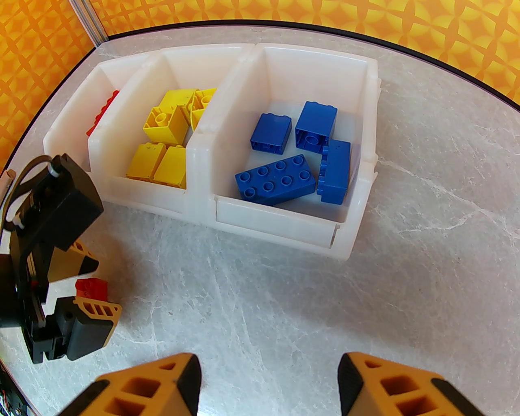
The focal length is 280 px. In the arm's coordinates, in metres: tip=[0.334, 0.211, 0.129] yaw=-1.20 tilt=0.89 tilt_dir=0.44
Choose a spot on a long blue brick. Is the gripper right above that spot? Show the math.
Long blue brick: at (276, 179)
Spot straight below the gripper: (280, 345)
Offset right in the image ~ 0.001 m
Offset up in the image ~ 0.135 m
Image right, in the arm's axes = (cos(yaw), sin(yaw)) = (cos(-1.20), sin(-1.20)) = (0.362, -0.932)
Image up, in the arm's axes = (-sin(yaw), cos(yaw)) = (0.932, 0.362)
Move = offset right * image right + offset up * image up = 0.001 * (0.362, -0.932) + 0.135 * (0.932, 0.362) = (0.126, 0.048) m
Target = tip + move = (0.334, 0.211) + (0.126, 0.048) = (0.460, 0.259) m
Distance to move = sqrt(0.126**2 + 0.048**2) = 0.135 m
Lined up (within 0.02 m)? 0.135 >= 0.02, so no
